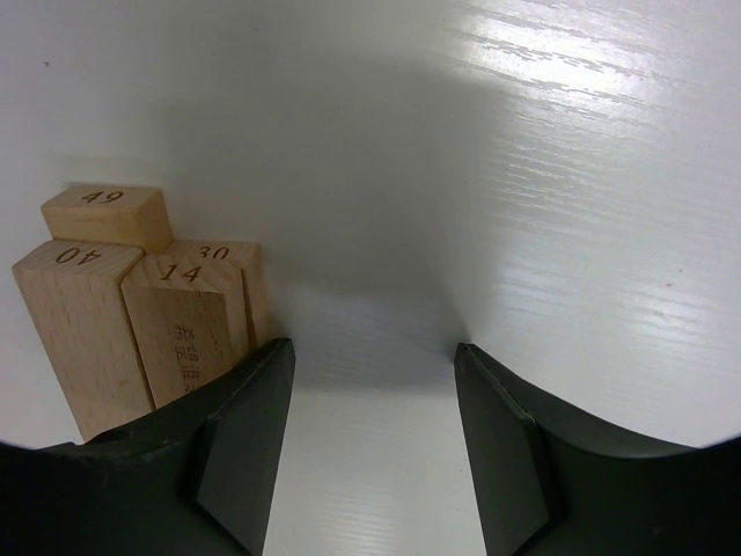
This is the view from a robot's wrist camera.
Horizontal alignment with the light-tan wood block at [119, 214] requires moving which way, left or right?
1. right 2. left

2

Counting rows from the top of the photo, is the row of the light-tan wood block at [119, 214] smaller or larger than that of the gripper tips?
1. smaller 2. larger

1

